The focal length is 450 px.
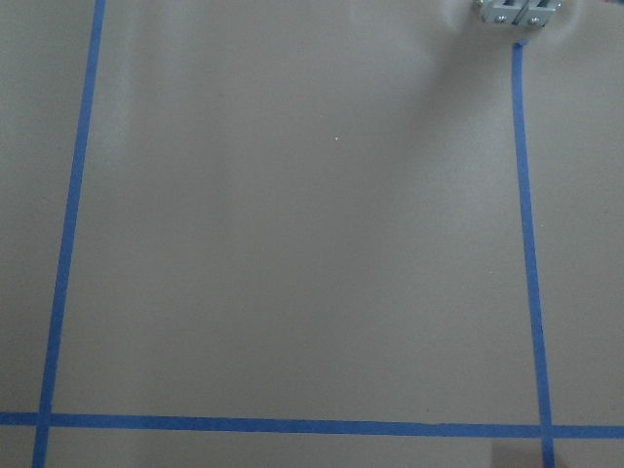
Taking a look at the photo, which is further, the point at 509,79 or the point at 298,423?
the point at 509,79

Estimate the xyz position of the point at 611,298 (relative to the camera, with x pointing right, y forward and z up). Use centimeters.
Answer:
(26.1, 39.2, -5.5)

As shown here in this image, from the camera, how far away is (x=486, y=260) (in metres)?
0.394

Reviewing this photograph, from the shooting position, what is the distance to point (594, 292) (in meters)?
0.393

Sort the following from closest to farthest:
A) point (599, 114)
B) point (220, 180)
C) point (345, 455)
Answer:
1. point (345, 455)
2. point (220, 180)
3. point (599, 114)

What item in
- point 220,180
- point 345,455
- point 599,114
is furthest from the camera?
point 599,114

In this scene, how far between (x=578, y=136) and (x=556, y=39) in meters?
0.101

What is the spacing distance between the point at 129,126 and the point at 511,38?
37.1 centimetres

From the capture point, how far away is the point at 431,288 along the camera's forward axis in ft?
1.271

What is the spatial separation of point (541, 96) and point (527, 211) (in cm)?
11.5

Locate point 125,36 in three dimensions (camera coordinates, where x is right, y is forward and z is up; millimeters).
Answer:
(-175, 424, 188)

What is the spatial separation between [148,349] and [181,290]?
54mm

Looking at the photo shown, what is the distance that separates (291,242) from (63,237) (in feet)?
0.633

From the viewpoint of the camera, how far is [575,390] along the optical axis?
375 mm

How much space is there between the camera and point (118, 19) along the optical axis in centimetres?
42.8

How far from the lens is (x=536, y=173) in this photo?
1.352 ft

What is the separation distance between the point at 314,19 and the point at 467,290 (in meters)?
0.291

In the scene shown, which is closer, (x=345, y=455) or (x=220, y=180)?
(x=345, y=455)

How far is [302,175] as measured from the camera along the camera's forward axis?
403 millimetres

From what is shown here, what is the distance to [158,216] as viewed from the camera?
39.1cm

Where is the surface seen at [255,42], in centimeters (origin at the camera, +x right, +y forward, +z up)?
(-5.3, 42.7, 18.3)

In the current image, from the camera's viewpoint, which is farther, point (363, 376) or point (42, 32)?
point (42, 32)

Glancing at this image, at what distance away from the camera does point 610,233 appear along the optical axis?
40.4cm
